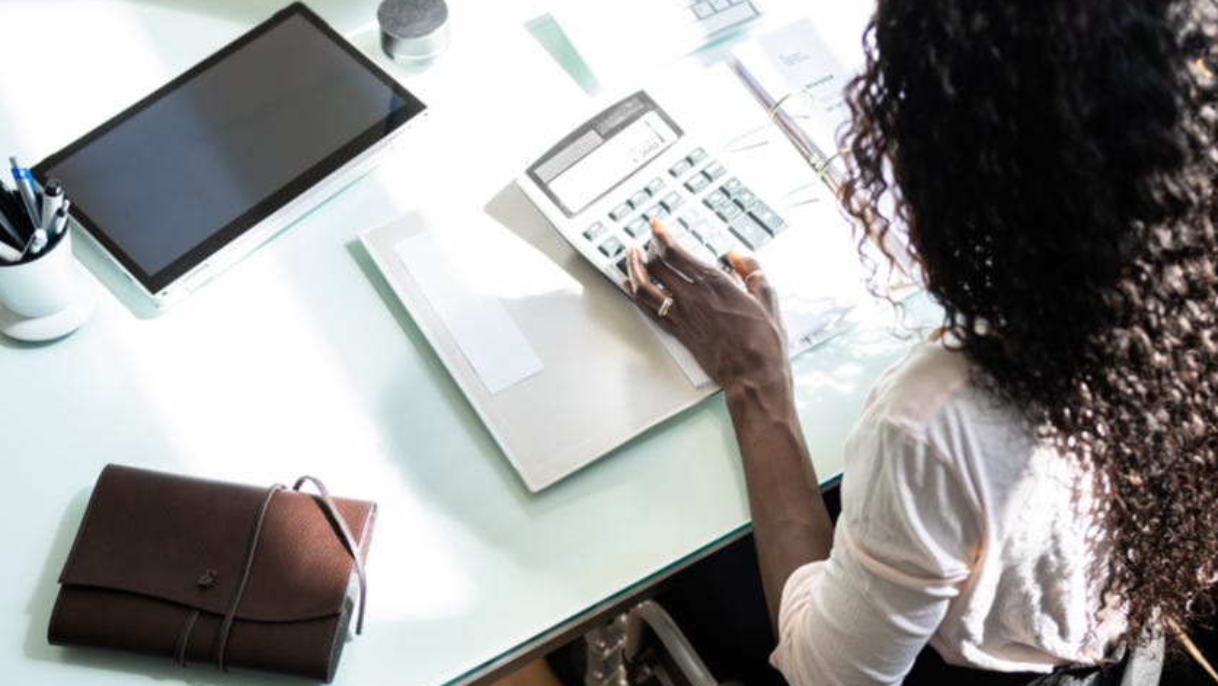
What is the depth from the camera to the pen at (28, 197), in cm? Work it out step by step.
Edges: (13, 156), (37, 228)
Physical size parallel to the image plane: about 5.7 cm
Size in the image = sqrt((37 - 13)^2 + (228 - 156)^2) = 76 px
Focal length: about 1480 px
Distance from the camera = focal length * physical size / size in the image = 1480 * 5.7 / 76 = 111.0 cm
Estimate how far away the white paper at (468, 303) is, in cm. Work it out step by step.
Edges: (416, 232), (519, 384)
Physical size parallel to the image plane: about 15.0 cm
Size in the image = sqrt((519 - 416)^2 + (384 - 232)^2) = 184 px
Distance from the camera = focal length * physical size / size in the image = 1480 * 15.0 / 184 = 120.7 cm
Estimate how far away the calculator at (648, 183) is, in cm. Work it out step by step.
Edges: (613, 103), (760, 250)
Physical size parallel to the image plane: about 17.9 cm
Size in the image = sqrt((760 - 613)^2 + (250 - 103)^2) = 208 px
Distance from the camera = focal length * physical size / size in the image = 1480 * 17.9 / 208 = 127.4 cm
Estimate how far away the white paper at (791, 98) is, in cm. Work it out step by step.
Edges: (741, 42), (843, 166)
Physical size parallel to the image plane: about 14.8 cm
Size in the image = sqrt((843 - 741)^2 + (166 - 42)^2) = 161 px
Distance from the camera = focal length * physical size / size in the image = 1480 * 14.8 / 161 = 136.0 cm
